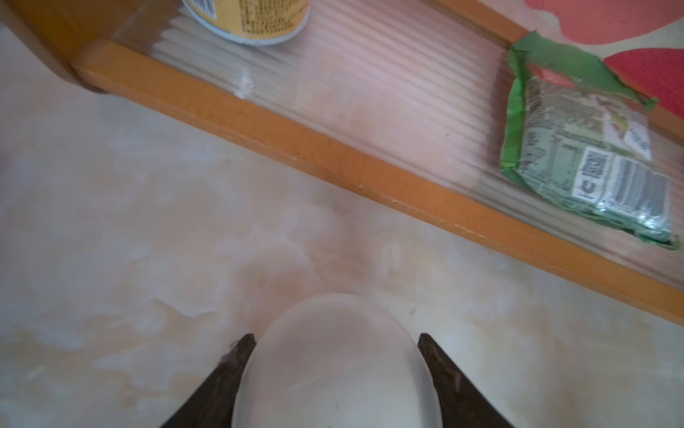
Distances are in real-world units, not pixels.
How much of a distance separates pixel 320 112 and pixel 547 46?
0.19m

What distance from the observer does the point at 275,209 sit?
12.7 centimetres

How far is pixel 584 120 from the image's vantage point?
0.15 m

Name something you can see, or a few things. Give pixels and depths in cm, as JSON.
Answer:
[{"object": "rack", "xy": [333, 159], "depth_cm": 12.3}]

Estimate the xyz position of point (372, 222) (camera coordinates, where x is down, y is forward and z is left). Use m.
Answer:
(0.007, 0.139, -0.020)

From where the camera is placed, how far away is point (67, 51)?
0.326 feet

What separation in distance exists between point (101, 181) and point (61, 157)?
20 millimetres

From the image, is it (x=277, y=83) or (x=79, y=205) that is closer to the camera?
(x=79, y=205)

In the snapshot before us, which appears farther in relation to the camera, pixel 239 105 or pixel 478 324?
pixel 478 324

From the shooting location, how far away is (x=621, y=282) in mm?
149

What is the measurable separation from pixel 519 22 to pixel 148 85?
333 mm

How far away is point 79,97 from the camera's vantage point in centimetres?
11.8

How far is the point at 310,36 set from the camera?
0.16 metres

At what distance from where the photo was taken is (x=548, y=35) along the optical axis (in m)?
0.26

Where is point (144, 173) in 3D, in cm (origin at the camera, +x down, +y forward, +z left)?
(-1.6, 11.6, 9.4)

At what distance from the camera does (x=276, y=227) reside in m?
0.12

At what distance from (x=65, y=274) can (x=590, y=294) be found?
302mm
